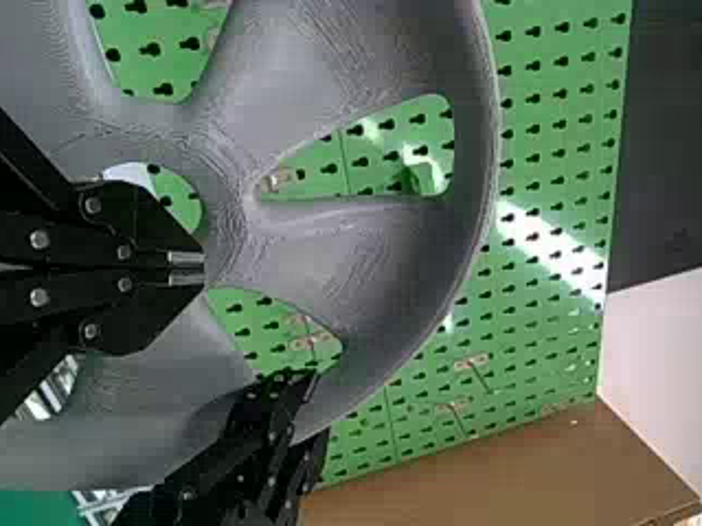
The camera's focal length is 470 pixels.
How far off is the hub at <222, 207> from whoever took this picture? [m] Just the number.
0.180
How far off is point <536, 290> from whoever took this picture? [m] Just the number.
0.909
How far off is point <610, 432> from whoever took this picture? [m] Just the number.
1.028
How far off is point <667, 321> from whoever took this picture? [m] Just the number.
1.139
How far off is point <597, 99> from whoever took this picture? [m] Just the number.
0.766
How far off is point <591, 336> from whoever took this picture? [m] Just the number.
0.992
